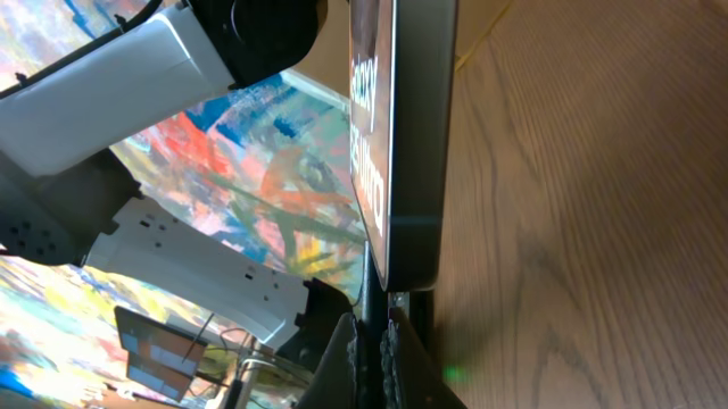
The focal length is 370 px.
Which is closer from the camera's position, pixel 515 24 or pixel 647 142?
pixel 647 142

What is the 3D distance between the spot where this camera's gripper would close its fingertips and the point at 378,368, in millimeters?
24

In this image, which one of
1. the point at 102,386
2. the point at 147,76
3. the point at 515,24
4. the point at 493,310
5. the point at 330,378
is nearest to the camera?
the point at 330,378

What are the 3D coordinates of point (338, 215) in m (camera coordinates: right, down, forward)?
(-0.067, 0.039, 1.115)

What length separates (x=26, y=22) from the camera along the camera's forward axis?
0.848 metres

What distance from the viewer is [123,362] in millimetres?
2323

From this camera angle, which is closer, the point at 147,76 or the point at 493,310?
the point at 147,76

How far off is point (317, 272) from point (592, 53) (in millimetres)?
1104

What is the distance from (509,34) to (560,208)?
0.391 metres

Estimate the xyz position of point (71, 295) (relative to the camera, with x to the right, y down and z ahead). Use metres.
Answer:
(-1.417, 0.459, 1.788)

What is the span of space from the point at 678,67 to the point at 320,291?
375 millimetres

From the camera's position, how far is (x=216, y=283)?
34.4cm

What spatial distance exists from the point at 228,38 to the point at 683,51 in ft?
1.134

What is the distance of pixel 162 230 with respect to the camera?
1.076 ft

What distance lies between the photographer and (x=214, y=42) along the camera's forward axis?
21.0 centimetres

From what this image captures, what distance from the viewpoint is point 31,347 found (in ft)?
7.749

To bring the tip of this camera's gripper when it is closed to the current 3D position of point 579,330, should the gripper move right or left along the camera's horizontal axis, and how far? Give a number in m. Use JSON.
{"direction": "right", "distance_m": 0.163}

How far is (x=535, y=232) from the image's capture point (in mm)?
360

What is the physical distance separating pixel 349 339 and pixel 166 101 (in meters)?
0.219

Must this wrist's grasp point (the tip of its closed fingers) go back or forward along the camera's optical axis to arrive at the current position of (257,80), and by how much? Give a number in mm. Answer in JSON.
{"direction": "forward", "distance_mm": 128}

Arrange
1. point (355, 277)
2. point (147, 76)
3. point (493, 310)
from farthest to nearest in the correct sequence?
point (355, 277)
point (493, 310)
point (147, 76)

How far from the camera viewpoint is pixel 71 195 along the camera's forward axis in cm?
28.9

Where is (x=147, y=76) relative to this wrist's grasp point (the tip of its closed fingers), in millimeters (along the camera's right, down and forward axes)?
(-129, -111, 127)

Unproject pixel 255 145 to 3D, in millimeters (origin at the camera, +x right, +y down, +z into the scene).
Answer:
(-279, -150, 980)

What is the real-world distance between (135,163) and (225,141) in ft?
1.087

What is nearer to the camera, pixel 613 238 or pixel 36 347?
pixel 613 238

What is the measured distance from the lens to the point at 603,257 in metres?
0.280
